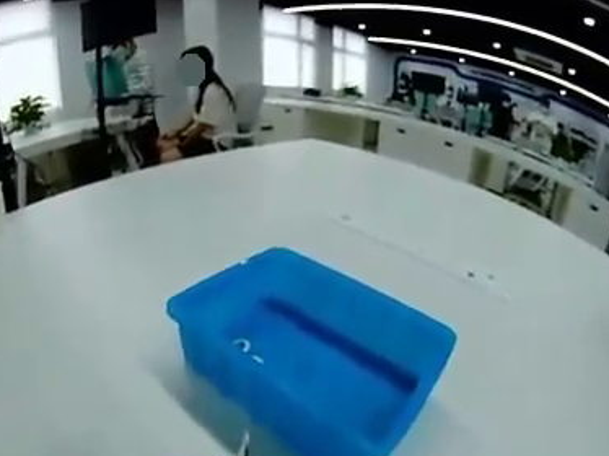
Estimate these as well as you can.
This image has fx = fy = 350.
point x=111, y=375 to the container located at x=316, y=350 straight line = 0.156 m
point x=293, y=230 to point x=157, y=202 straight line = 0.235 m
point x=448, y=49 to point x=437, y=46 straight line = 0.230 m
